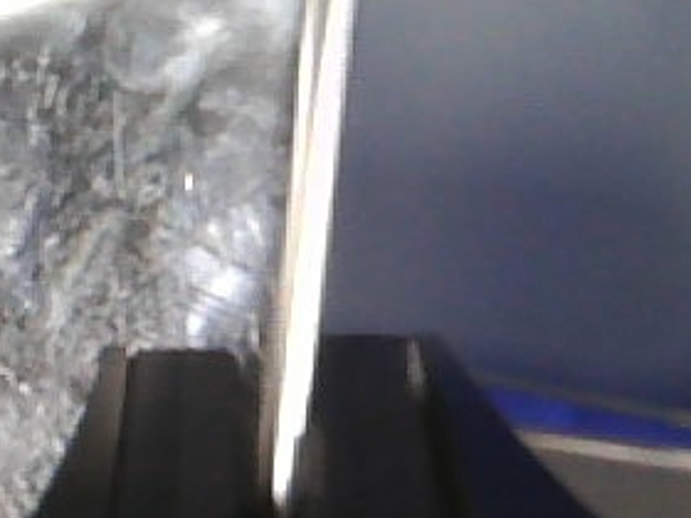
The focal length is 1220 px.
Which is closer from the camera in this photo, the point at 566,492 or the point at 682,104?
the point at 566,492

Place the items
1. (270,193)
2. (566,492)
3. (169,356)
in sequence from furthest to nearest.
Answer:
1. (270,193)
2. (169,356)
3. (566,492)

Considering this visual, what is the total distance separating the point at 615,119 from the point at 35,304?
18.2 centimetres

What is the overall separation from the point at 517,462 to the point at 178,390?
0.030 m

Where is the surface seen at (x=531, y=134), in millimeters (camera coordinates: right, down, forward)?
(46, -31, 305)

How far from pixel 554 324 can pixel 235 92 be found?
14.1cm

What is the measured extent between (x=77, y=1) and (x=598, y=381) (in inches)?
6.08

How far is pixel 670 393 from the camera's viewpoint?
26.9cm

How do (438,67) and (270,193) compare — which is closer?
(270,193)

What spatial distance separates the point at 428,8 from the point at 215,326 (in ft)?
0.671

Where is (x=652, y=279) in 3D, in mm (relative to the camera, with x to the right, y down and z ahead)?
(68, 4, 281)

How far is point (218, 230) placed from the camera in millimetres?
155

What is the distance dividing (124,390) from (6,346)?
5.9 cm

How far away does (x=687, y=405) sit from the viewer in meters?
0.266

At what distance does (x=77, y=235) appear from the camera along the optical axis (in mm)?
159

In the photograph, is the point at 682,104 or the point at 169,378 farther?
the point at 682,104

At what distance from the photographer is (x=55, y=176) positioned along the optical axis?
0.525ft

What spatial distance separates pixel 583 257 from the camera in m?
0.286

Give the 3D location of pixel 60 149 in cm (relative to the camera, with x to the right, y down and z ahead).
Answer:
(-3.8, -1.4, 16.0)

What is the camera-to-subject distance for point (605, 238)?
0.944ft

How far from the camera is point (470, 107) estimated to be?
0.314 meters

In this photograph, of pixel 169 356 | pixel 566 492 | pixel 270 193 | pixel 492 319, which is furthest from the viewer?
pixel 492 319

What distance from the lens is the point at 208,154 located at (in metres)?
0.156
